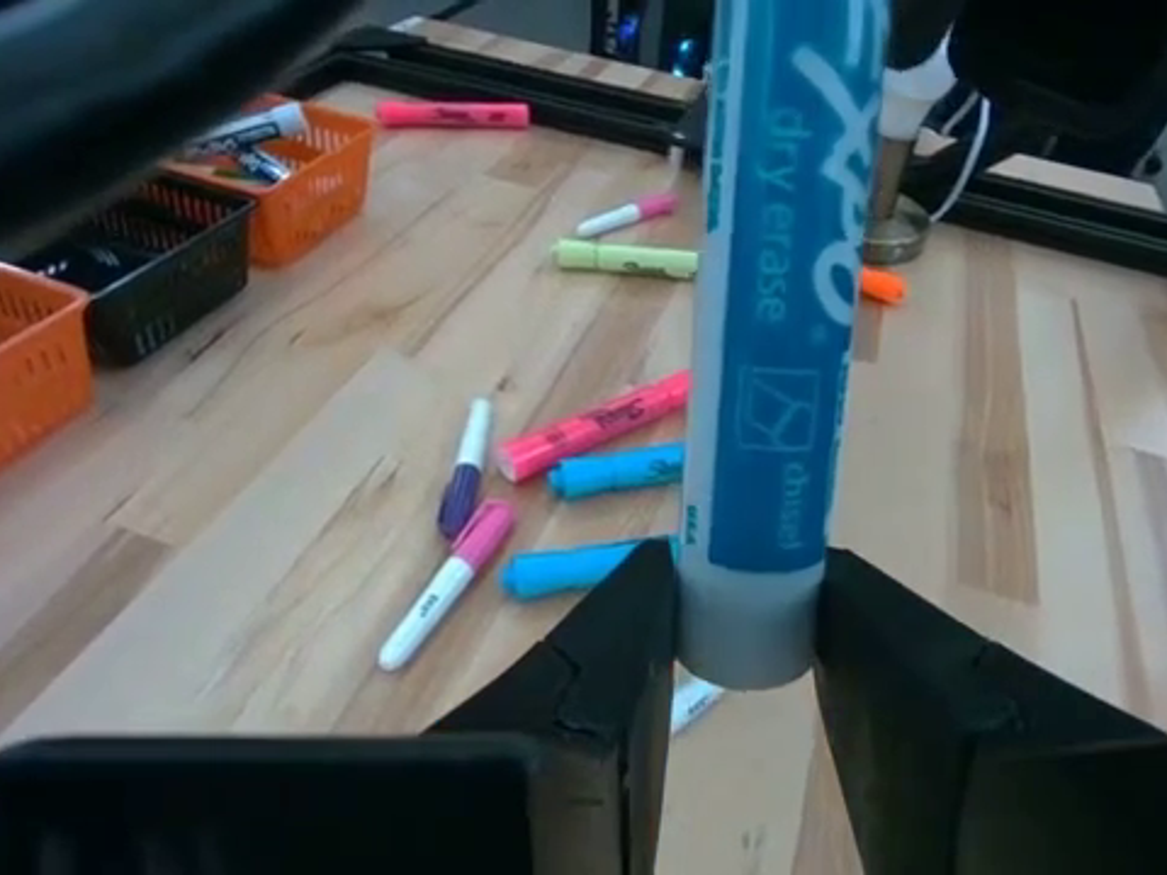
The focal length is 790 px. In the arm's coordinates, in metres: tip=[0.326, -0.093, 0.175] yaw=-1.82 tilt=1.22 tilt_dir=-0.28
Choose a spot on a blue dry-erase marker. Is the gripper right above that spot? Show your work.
Blue dry-erase marker: pixel (796, 57)
Going straight down, the gripper lands at: (746, 581)
Offset right in the picture: about -0.005 m, after correcting for the viewing angle (in raw pixels, the point is right of the landing spot)
Offset up in the picture: about 0.012 m
Picture right, in the arm's axes = (cos(yaw), sin(yaw)) = (cos(-1.82), sin(-1.82)) = (-0.247, -0.969)
Picture up, in the arm's axes = (-sin(yaw), cos(yaw)) = (0.969, -0.247)
Move = offset right * picture right + offset up * picture up = -0.005 * (-0.247, -0.969) + 0.012 * (0.969, -0.247) = (0.013, 0.002) m
New position = tip + move = (0.326, -0.093) + (0.013, 0.002) = (0.339, -0.091) m
Distance to move = sqrt(0.013^2 + 0.002^2) = 0.013 m
Lined up (within 0.02 m)? 0.013 < 0.02, so yes
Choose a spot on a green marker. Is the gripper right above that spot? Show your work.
Green marker: pixel (579, 256)
Going straight down, the gripper lands at: (746, 581)
Offset right in the picture: about -0.058 m
Offset up in the picture: about 0.390 m
Picture right, in the arm's axes = (cos(yaw), sin(yaw)) = (cos(-1.82), sin(-1.82)) = (-0.247, -0.969)
Picture up, in the arm's axes = (-sin(yaw), cos(yaw)) = (0.969, -0.247)
Move = offset right * picture right + offset up * picture up = -0.058 * (-0.247, -0.969) + 0.390 * (0.969, -0.247) = (0.392, -0.040) m
New position = tip + move = (0.326, -0.093) + (0.392, -0.040) = (0.718, -0.133) m
Distance to move = sqrt(0.392^2 + (-0.040)^2) = 0.394 m
Lined up (within 0.02 m)? 0.394 >= 0.02, so no
